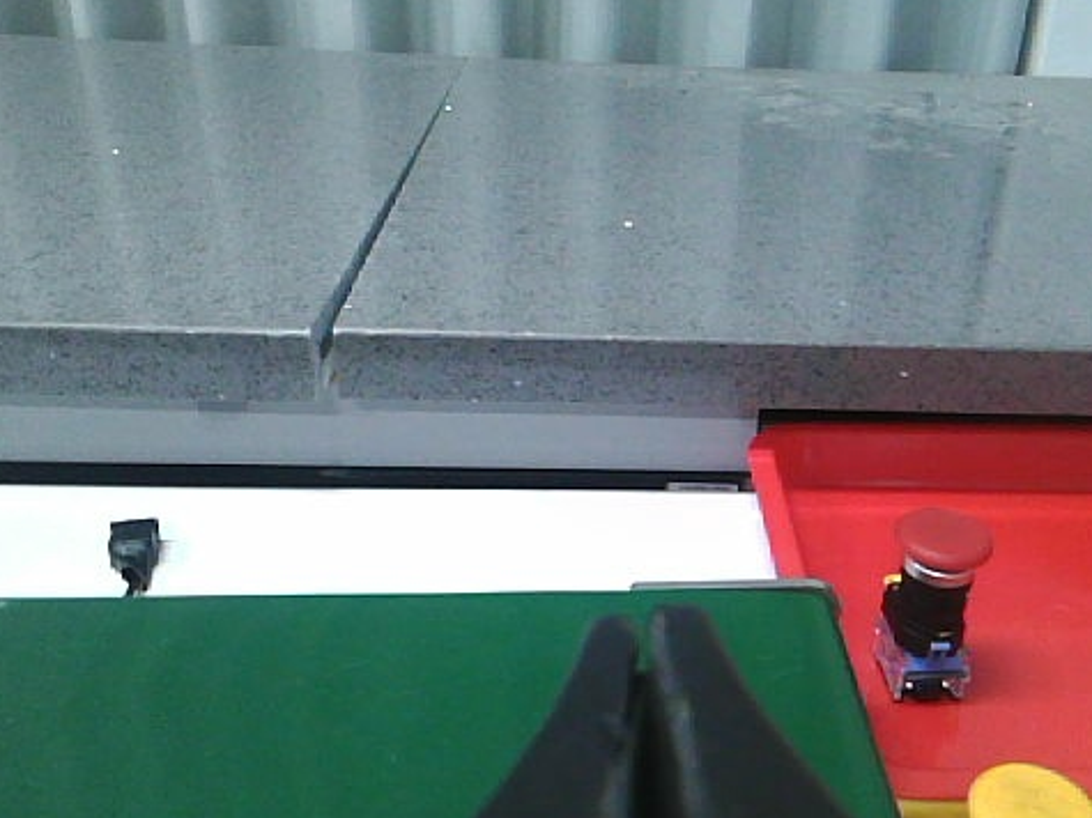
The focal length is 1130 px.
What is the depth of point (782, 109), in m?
0.98
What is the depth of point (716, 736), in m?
0.09
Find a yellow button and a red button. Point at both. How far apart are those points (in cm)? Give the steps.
Yellow button: at (1031, 814), depth ≈ 33.4 cm
Red button: at (939, 538), depth ≈ 45.4 cm
Gap across the image ≈ 6.5 cm
Depth gap = 45.4 - 33.4 = 12.0 cm
Distance = √(gap across the image² + depth gap²) = √(6.5² + 12.0²) = 13.6 cm
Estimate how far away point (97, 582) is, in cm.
52.4
